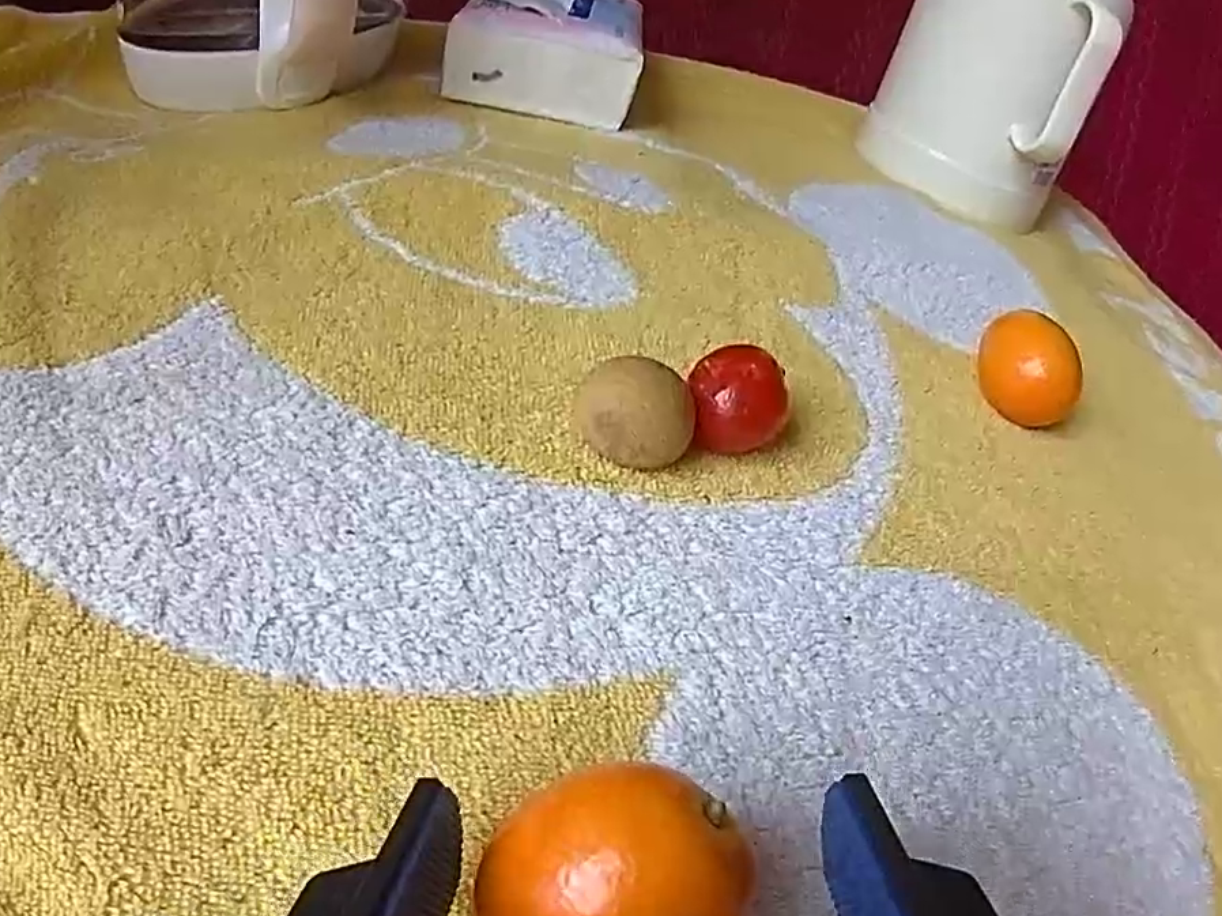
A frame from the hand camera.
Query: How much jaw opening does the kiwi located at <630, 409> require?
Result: About 3 centimetres
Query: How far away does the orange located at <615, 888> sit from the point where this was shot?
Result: About 10 centimetres
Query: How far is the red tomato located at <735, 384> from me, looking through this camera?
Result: About 21 centimetres
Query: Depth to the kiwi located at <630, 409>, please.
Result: About 19 centimetres
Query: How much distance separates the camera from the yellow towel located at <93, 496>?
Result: About 16 centimetres
